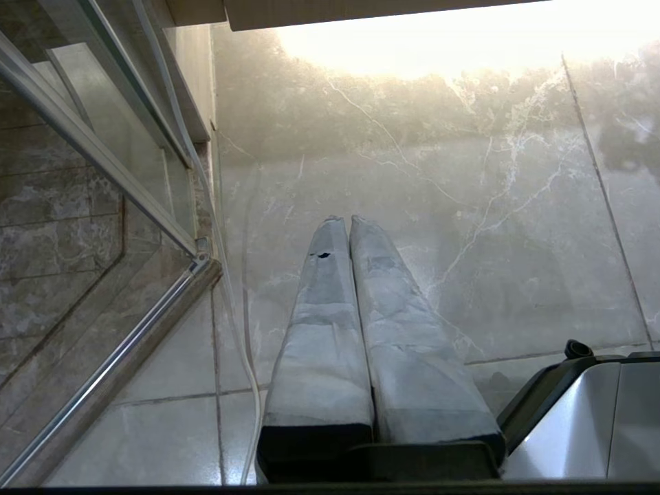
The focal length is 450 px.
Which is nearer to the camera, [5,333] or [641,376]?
[641,376]

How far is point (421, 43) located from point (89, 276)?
58.5cm

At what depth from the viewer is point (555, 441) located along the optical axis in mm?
336

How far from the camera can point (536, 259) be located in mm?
611

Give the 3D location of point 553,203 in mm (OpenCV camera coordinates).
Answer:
(307, -61, 635)

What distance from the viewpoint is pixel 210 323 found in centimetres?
55.9

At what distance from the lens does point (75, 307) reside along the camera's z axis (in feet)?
1.75

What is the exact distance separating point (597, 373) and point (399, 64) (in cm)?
51.5

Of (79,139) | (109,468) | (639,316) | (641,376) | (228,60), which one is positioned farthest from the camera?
(228,60)

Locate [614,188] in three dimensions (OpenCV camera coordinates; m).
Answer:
(0.397, -0.083, 0.645)

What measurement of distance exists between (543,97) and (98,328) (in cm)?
69.2

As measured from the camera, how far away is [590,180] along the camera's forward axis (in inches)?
25.48

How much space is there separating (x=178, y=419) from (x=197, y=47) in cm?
46.2

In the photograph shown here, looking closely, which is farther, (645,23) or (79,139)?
(645,23)

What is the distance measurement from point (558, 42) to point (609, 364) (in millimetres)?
555

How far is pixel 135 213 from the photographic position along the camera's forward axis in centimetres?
58.3

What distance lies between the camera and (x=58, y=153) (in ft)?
1.96

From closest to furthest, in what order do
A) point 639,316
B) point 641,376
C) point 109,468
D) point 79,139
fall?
point 79,139
point 641,376
point 109,468
point 639,316

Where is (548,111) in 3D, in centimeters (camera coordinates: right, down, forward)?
(32.0, -20.1, 67.5)

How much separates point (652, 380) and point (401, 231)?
32.5 cm

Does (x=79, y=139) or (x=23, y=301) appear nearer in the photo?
(x=79, y=139)

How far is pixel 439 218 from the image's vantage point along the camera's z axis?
0.62 m

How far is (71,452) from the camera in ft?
1.65
